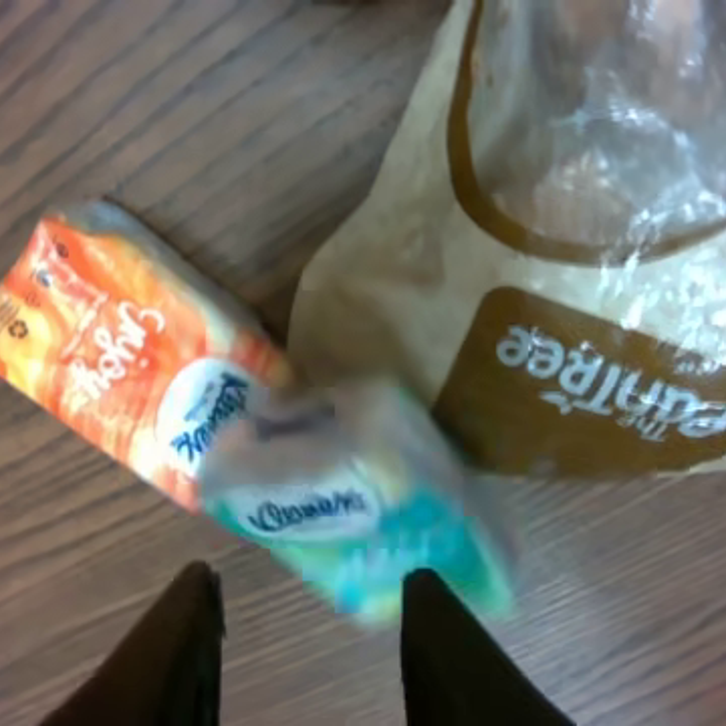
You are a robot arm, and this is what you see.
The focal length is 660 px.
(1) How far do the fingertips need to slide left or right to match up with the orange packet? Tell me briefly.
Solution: Probably 5.5cm left.
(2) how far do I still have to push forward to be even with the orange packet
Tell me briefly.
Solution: Roughly 8.2cm.
